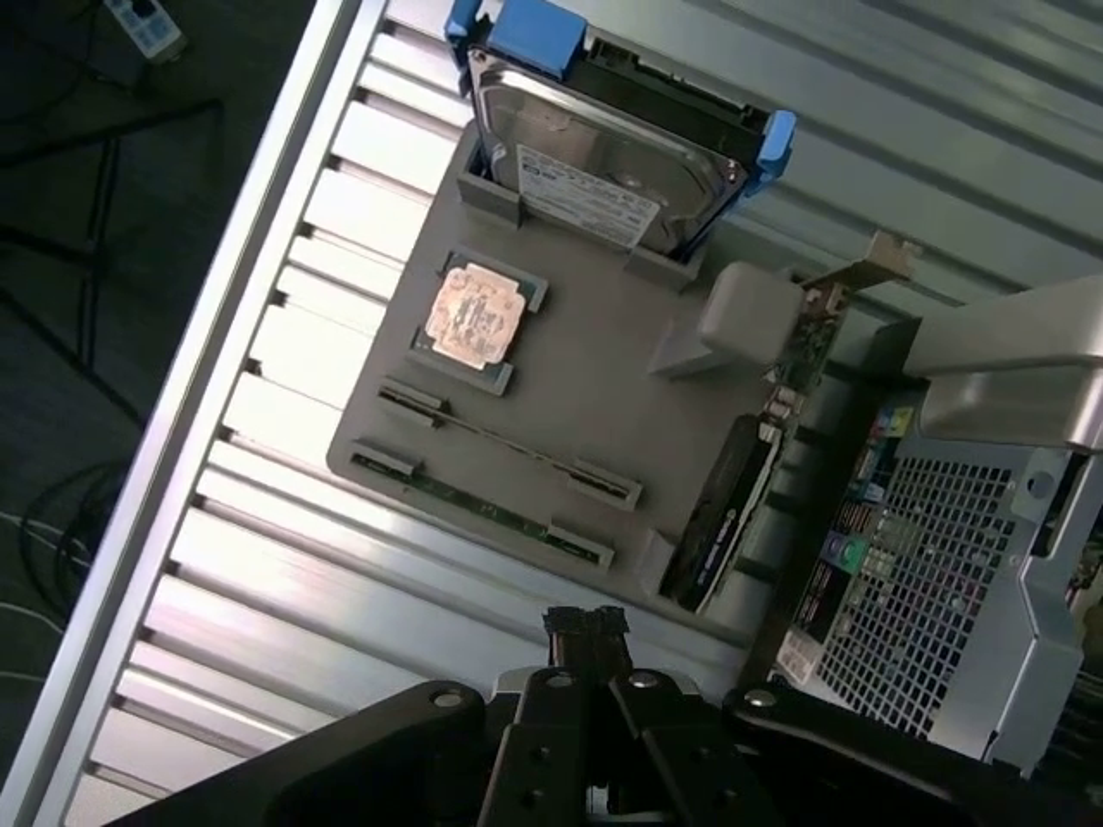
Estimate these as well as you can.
(1) which one closer to camera, the hard drive or the processor chip near (476, 310)?
Solution: the hard drive
(2) Determine the physical width of the processor chip near (476, 310).
Solution: 43 millimetres
